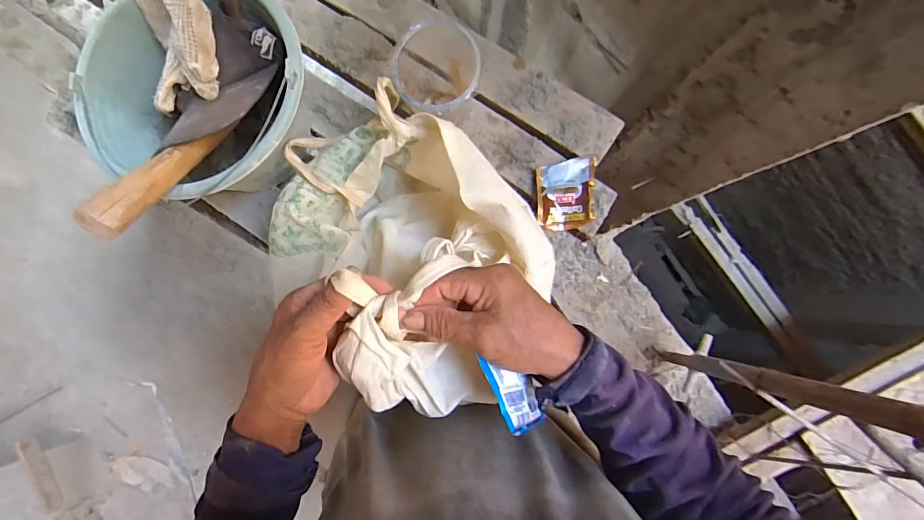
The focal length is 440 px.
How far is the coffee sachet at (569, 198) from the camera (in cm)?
54.6
